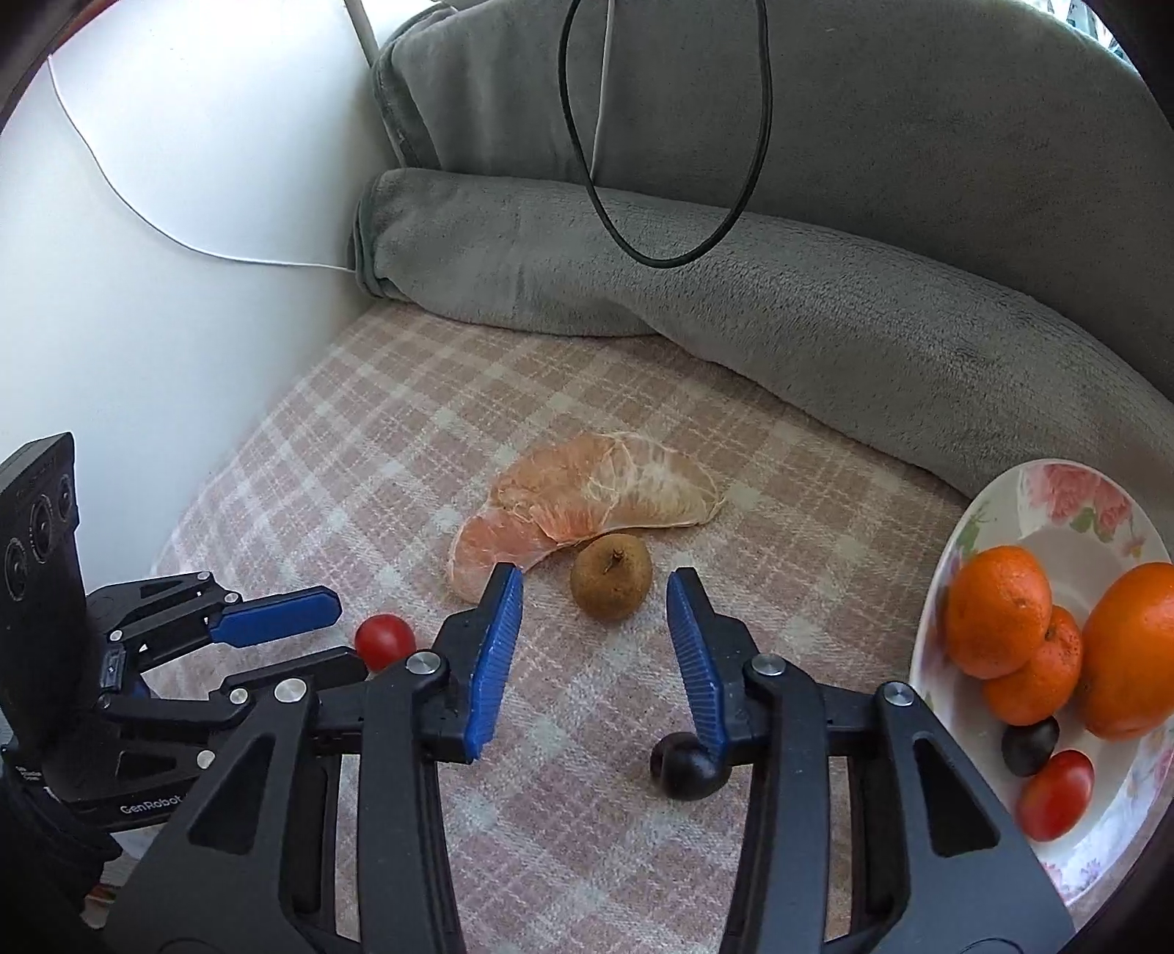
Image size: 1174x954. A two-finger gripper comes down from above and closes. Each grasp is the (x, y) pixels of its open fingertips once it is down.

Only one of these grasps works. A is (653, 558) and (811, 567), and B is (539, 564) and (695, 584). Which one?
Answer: B

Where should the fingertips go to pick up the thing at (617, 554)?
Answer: [[549, 615], [682, 555]]

